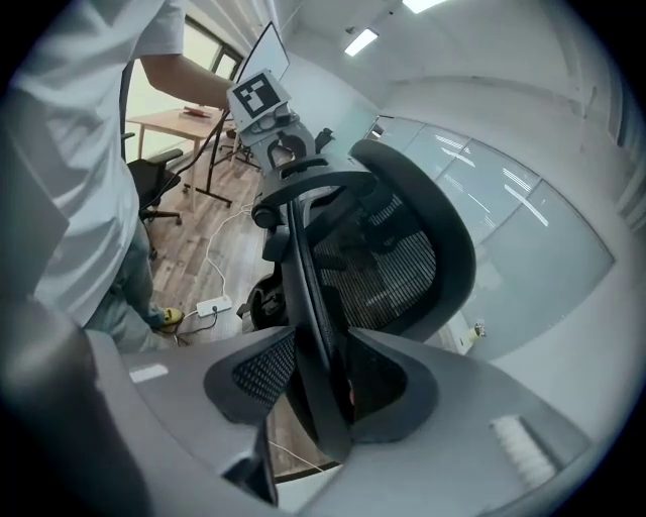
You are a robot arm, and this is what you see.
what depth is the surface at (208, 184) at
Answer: Maybe 1160 mm.
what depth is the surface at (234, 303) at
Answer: Maybe 924 mm.
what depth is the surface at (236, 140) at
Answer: Maybe 1618 mm.
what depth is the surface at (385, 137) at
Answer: Maybe 2764 mm.
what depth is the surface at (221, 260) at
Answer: Maybe 1049 mm.
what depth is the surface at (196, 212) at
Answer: Maybe 1145 mm.
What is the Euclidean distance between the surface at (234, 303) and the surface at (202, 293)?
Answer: My estimate is 225 mm.
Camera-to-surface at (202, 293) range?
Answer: 836 mm.
